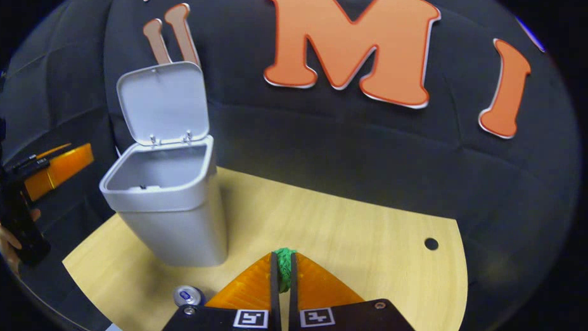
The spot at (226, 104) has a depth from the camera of 514 mm.
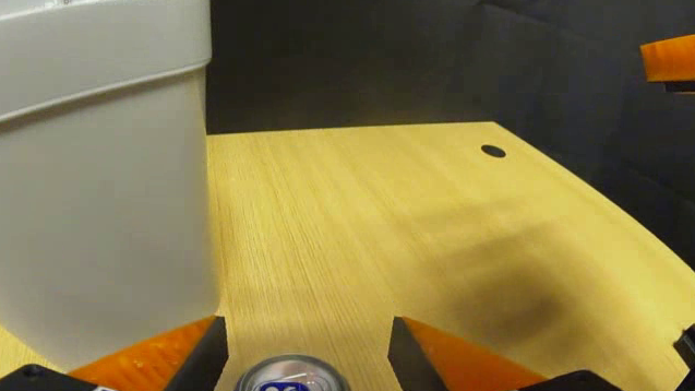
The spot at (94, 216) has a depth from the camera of 166 mm.
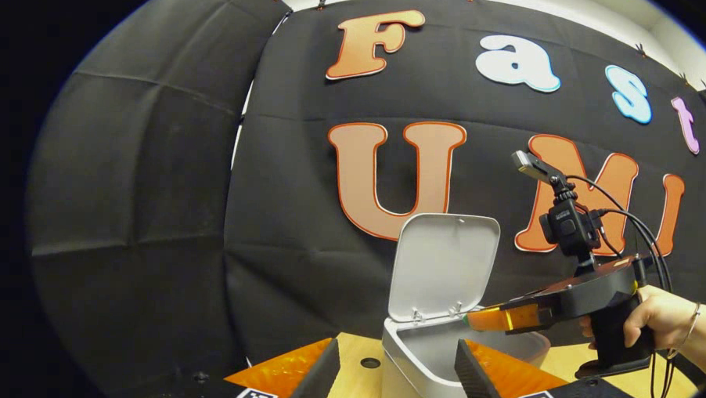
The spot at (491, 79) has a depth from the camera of 533 mm.
